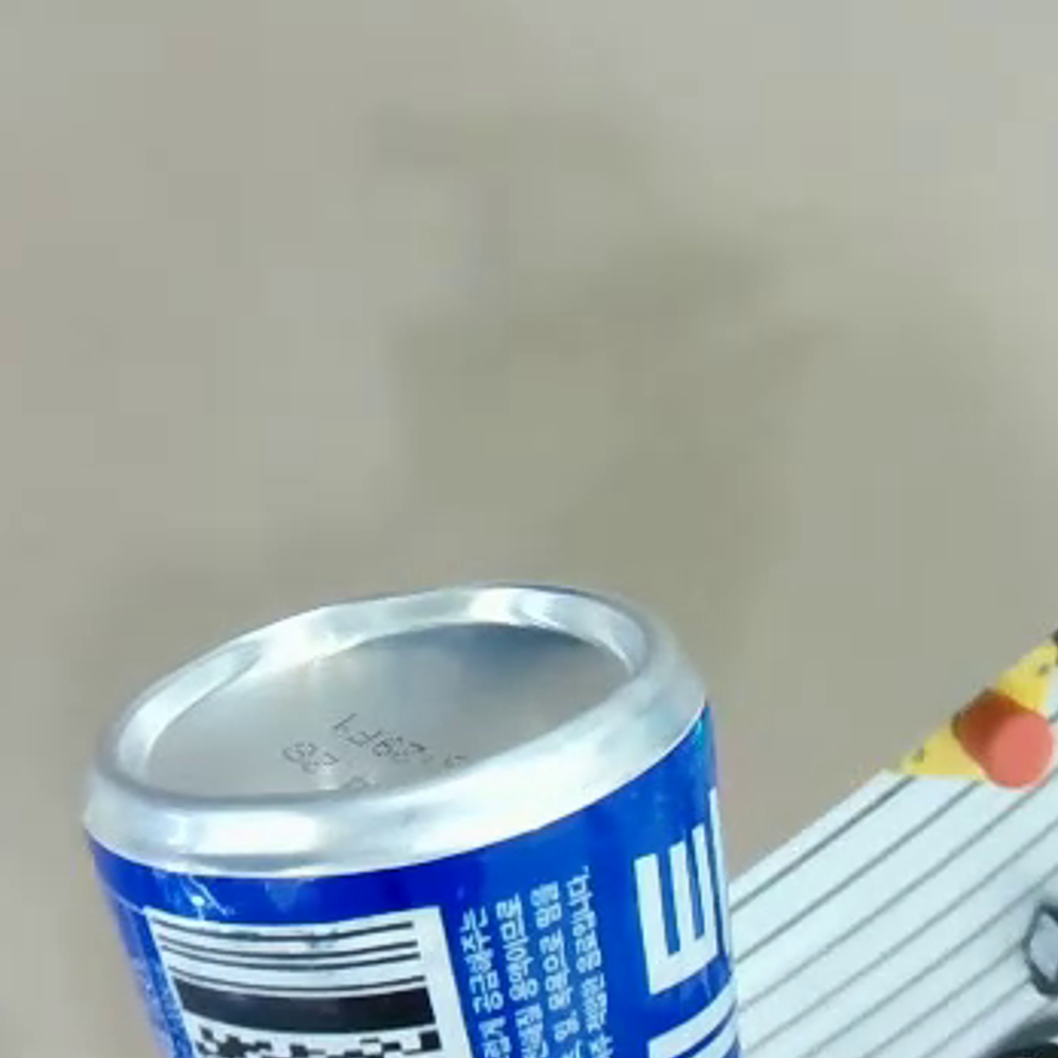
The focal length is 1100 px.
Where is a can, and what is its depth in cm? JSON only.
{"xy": [428, 946], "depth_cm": 7.6}
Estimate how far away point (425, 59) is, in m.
0.330
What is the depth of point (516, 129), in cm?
34.1
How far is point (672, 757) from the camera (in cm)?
8.2
